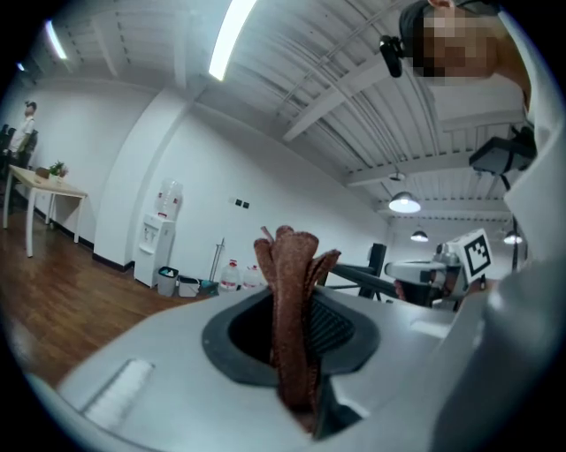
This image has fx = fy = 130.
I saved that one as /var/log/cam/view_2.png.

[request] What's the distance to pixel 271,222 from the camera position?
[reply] About 202 centimeters
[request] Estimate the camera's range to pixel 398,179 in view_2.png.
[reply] About 157 centimeters
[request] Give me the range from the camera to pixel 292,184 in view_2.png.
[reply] About 217 centimeters
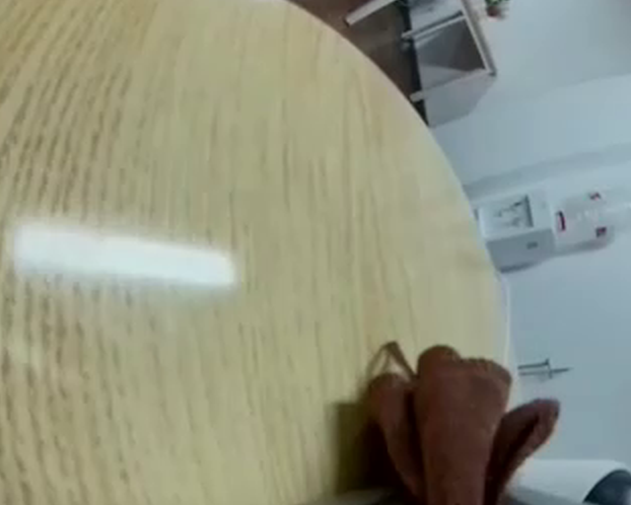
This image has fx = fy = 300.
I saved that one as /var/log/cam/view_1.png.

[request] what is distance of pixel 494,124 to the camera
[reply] About 161 centimeters
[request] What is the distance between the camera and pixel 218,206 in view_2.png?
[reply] About 166 centimeters
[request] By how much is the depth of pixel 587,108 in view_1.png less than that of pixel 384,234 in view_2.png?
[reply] 260 centimeters
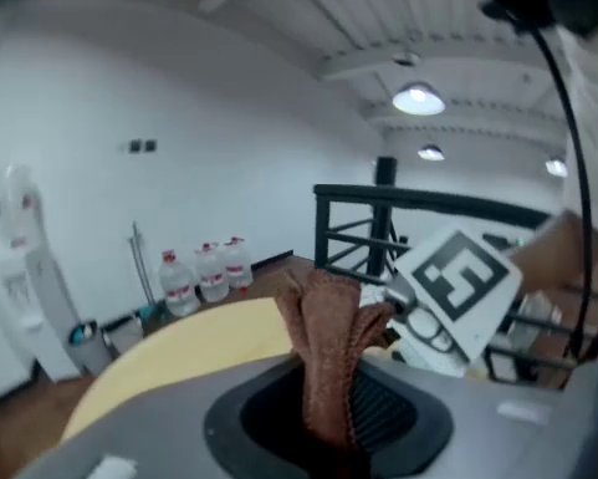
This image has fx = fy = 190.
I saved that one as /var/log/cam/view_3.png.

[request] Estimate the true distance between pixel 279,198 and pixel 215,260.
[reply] About 98 centimeters
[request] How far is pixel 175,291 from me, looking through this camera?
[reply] About 130 centimeters
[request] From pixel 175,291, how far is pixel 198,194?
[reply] About 80 centimeters
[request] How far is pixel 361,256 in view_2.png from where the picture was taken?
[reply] About 316 centimeters
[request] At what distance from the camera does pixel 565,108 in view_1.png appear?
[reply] About 132 centimeters
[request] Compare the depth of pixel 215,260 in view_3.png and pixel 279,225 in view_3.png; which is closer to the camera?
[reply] Pixel 215,260 in view_3.png
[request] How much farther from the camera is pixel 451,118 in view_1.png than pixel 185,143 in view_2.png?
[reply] 73 centimeters
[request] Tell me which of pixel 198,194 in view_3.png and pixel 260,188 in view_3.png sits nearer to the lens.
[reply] Pixel 198,194 in view_3.png
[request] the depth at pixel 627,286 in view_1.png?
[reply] About 102 centimeters
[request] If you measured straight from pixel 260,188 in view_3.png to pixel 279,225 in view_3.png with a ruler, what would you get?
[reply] About 48 centimeters
